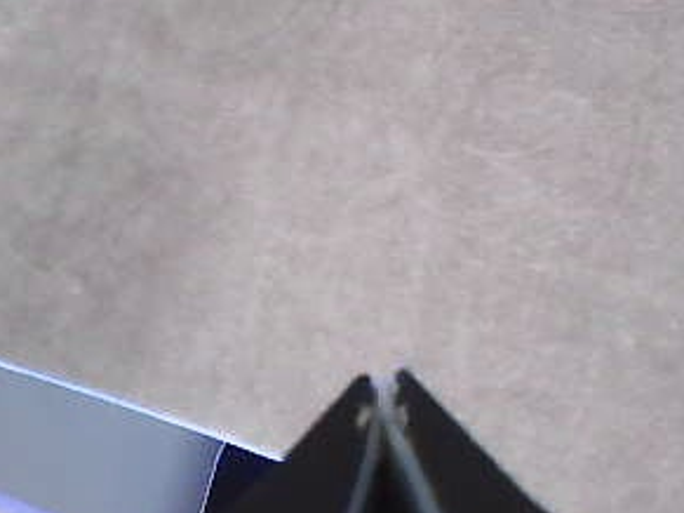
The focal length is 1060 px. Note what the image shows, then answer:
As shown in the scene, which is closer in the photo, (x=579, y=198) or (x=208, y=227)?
(x=579, y=198)

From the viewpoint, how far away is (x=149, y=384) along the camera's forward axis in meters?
0.377

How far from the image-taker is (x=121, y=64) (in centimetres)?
39.2

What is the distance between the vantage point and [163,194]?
381 mm

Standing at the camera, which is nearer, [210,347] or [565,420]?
[565,420]

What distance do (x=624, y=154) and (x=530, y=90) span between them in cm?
3.6

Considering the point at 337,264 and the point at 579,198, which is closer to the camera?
the point at 579,198

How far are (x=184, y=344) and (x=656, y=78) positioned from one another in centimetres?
18.1

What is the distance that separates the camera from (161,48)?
38.5 cm

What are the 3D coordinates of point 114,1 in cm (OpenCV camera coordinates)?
(-8.5, -9.5, 39.5)

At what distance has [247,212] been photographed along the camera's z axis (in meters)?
0.367

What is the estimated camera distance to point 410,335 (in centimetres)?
34.1

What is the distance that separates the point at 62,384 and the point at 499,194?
0.174 m

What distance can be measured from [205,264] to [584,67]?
14.5 cm

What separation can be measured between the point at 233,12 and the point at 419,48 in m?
0.072

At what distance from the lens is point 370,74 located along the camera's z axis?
35.3 centimetres

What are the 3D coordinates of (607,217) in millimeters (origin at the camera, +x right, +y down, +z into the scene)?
(81, -12, 319)

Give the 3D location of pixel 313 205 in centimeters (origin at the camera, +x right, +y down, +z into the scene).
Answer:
(-1.0, -1.7, 35.8)

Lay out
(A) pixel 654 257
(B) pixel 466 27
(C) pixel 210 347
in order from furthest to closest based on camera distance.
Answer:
(C) pixel 210 347 → (B) pixel 466 27 → (A) pixel 654 257

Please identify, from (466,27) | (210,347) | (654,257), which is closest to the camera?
(654,257)

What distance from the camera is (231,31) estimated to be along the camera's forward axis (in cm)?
37.5

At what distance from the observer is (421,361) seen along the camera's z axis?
13.34 inches

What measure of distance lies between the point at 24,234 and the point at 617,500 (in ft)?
0.763
